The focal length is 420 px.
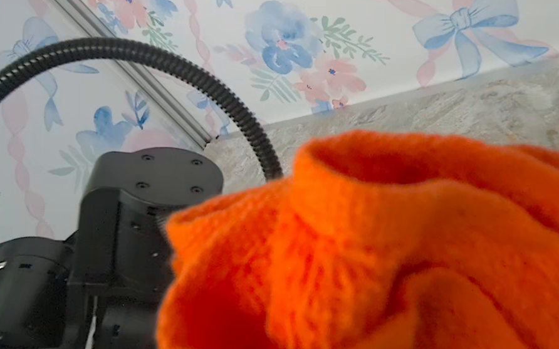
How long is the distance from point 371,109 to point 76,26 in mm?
638

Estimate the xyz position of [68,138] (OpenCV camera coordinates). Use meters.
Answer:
(-0.413, -0.073, 0.879)

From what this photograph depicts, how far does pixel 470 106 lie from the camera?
0.542 metres

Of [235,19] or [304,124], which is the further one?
[304,124]

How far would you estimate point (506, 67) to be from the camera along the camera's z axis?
1.853ft

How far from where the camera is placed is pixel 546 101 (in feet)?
1.536

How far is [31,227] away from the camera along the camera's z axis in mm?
826

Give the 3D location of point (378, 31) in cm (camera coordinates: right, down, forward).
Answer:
(15.2, -20.7, 61.5)

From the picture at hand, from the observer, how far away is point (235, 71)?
83.7 cm

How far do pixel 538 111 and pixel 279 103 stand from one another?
0.491m

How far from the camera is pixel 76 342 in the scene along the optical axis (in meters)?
0.250

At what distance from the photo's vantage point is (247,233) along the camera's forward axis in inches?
2.87

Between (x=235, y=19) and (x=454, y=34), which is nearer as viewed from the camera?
(x=454, y=34)

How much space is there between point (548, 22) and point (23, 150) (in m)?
0.885

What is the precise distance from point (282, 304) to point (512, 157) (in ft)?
0.163

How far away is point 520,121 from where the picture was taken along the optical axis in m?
0.475

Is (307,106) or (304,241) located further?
(307,106)
